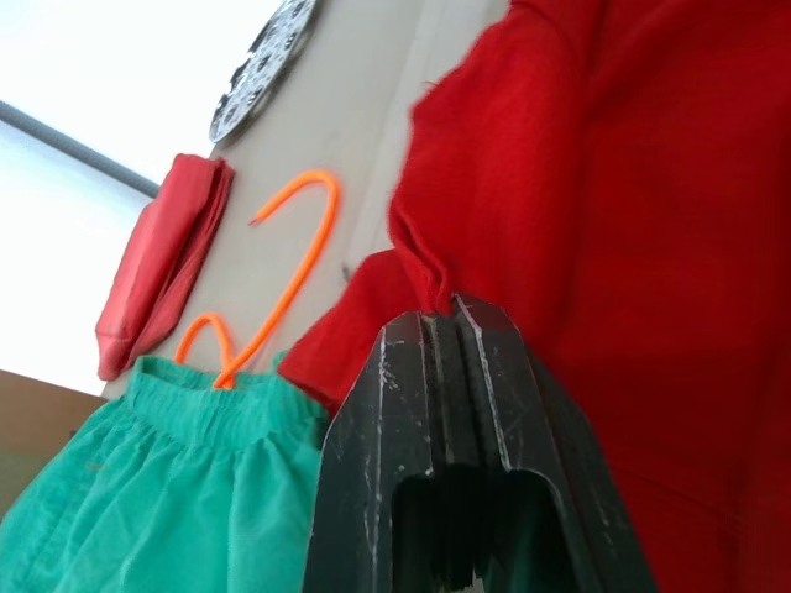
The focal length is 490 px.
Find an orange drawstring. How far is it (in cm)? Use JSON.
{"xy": [314, 176], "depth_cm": 29.3}
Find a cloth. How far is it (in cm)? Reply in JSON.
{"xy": [171, 237], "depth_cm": 41.1}
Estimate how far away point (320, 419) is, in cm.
16.0
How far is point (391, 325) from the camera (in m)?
0.08
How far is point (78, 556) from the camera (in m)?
0.20
